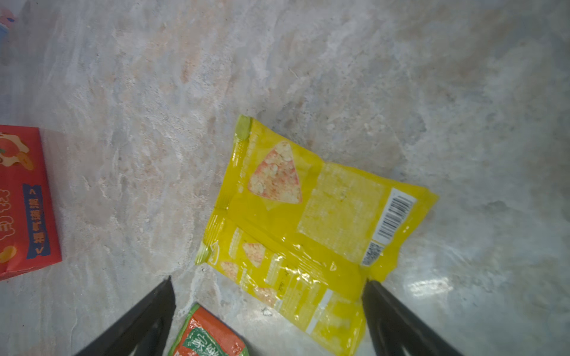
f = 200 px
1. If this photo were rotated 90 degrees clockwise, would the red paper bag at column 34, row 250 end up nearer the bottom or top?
top
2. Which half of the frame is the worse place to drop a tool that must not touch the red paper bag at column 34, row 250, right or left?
left
